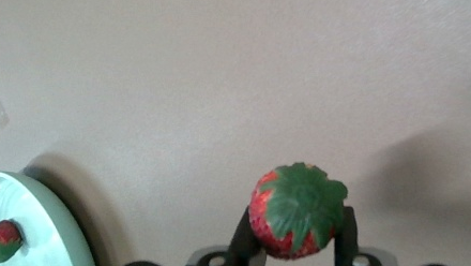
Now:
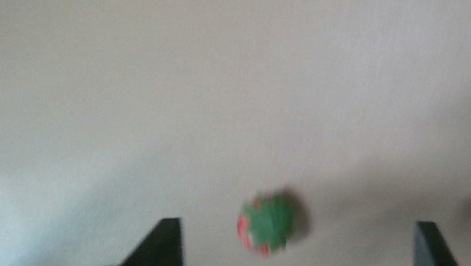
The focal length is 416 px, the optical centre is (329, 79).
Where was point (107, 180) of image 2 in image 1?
[126, 64]
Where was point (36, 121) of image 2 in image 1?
[60, 6]
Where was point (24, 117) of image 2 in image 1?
[49, 2]
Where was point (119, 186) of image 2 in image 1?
[137, 69]
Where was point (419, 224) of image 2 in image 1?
on the gripper
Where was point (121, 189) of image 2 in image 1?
[139, 73]
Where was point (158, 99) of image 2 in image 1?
out of view
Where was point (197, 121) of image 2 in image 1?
out of view
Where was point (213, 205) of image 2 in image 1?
[229, 87]
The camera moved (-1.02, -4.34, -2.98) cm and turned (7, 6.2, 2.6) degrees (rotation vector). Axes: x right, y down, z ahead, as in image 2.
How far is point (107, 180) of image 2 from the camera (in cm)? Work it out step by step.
In image 1: (126, 64)
Lens distortion: small
Without the rotation = (126, 64) rotated by (-7, -6.2, -2.6) degrees = (66, 127)
Disparity in y = 127 − 180 = -53 px
Pixels from centre = 127 − 79 = 48 px
Depth = (focal length × move down − pixels from centre × move ahead) ÷ disparity = (416 × (-4.34) − 48 × (-2.98)) ÷ (-53) = (-1805.44 − (-143.04)) ÷ (-53) = -1662.4 ÷ (-53) = 31.4 cm
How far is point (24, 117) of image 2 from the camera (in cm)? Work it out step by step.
In image 1: (49, 2)
Lens distortion: small
Without the rotation = (49, 2) rotated by (-7, -6.2, -2.6) degrees = (-20, 64)
Disparity in y = 64 − 117 = -53 px
Pixels from centre = 64 − 79 = -15 px
Depth = (focal length × move down − pixels from centre × move ahead) ÷ disparity = (416 × (-4.34) − (-15) × (-2.98)) ÷ (-53) = (-1805.44 − 44.7) ÷ (-53) = -1850.14 ÷ (-53) = 34.9 cm
